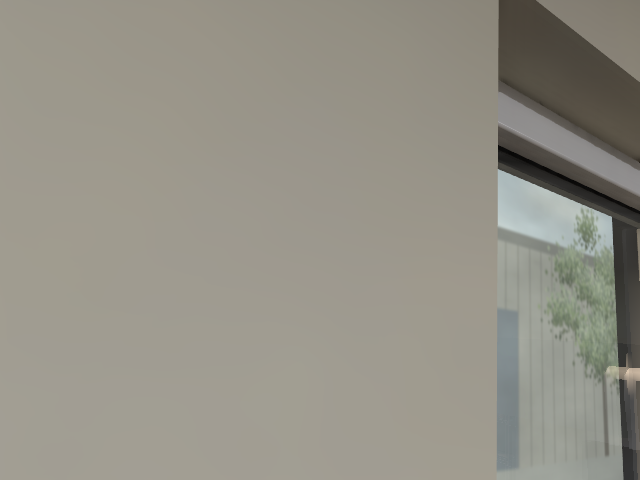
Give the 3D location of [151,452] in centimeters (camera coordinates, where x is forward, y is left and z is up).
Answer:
(17.5, 6.0, -7.6)

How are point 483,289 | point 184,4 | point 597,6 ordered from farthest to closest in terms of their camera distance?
point 597,6, point 483,289, point 184,4

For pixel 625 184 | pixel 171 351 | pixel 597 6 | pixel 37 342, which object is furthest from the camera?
pixel 625 184

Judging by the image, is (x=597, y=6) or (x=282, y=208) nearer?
(x=282, y=208)

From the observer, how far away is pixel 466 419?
0.273m

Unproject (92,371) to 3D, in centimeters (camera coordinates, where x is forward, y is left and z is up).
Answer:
(16.7, 7.8, -4.5)

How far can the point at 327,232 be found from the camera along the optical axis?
0.762ft

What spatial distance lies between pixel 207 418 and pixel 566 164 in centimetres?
51.8

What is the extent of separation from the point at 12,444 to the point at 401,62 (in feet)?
0.824

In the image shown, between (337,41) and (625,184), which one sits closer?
(337,41)

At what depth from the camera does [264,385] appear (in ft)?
0.668

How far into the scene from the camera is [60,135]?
170 millimetres

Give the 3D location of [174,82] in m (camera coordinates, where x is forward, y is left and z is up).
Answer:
(0.197, 0.059, 0.064)

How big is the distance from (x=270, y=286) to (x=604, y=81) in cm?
43.7

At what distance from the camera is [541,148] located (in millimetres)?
522

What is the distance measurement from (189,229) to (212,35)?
86 millimetres

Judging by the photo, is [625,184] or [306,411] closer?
[306,411]

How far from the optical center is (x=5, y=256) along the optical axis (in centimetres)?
15.6

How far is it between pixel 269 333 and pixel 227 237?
0.045 metres

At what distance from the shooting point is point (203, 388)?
7.42 inches

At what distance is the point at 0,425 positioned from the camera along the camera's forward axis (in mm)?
150

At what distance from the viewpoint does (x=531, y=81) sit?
48.7 cm

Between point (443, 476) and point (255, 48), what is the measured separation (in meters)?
0.235
